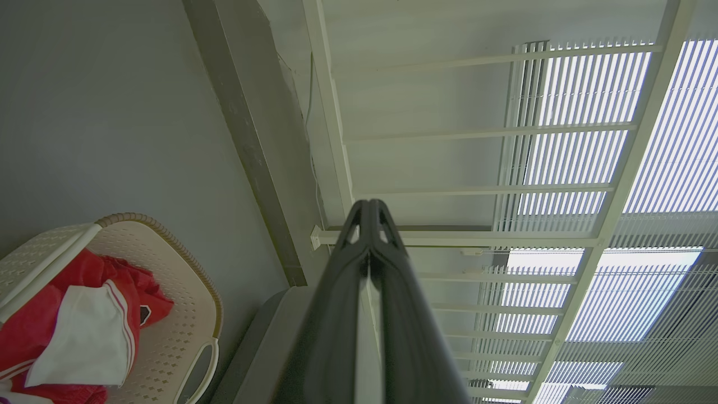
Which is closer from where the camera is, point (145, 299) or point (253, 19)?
point (145, 299)

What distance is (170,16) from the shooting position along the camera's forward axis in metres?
0.512

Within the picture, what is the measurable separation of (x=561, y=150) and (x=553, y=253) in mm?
391

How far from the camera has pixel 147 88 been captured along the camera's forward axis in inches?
18.38

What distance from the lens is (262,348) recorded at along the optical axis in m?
0.602

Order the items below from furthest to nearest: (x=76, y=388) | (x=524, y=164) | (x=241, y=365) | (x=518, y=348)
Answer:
(x=518, y=348) > (x=524, y=164) > (x=241, y=365) > (x=76, y=388)

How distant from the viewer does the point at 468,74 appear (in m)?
0.837

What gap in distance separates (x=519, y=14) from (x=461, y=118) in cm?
31.7

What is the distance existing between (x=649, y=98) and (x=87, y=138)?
3.771ft

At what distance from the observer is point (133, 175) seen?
1.445ft

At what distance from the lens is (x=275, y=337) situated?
62.2cm

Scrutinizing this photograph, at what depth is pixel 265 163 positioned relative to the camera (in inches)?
28.32

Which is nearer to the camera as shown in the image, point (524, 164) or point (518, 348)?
point (524, 164)

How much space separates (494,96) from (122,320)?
1.017 metres

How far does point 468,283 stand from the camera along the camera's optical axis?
1.064 metres

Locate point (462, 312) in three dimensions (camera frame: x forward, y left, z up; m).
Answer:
(1.139, -0.440, -0.506)

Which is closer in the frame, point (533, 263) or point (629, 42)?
point (629, 42)

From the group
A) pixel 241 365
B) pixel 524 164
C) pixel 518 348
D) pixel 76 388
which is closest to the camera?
pixel 76 388

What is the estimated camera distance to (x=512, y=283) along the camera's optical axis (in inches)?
40.24

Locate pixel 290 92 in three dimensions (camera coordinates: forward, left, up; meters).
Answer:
(0.878, 0.215, 0.323)

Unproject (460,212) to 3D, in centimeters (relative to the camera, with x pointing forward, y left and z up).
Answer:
(101.3, -38.0, -7.3)

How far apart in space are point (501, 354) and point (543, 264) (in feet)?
1.733

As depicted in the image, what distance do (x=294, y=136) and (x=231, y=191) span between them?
29.5 centimetres
